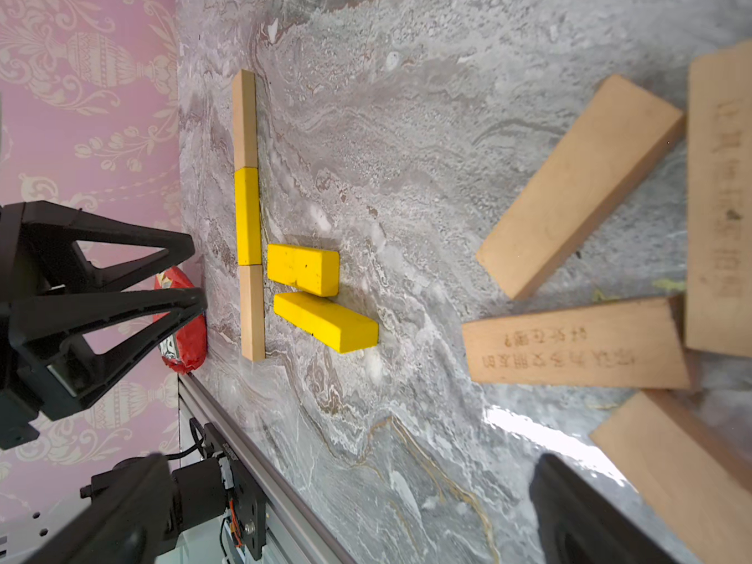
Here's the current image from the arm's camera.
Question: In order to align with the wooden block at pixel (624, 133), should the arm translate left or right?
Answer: right

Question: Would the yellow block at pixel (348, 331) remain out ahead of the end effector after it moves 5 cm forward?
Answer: yes

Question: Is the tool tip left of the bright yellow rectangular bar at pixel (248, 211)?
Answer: no

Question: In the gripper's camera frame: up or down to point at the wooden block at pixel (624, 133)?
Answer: up

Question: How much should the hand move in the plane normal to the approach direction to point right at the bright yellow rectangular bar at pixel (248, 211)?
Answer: left by 9.9 cm; down by 3.4 cm

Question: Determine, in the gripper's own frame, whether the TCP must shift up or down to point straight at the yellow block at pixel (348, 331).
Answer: down

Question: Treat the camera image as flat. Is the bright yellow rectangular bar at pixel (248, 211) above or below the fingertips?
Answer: above

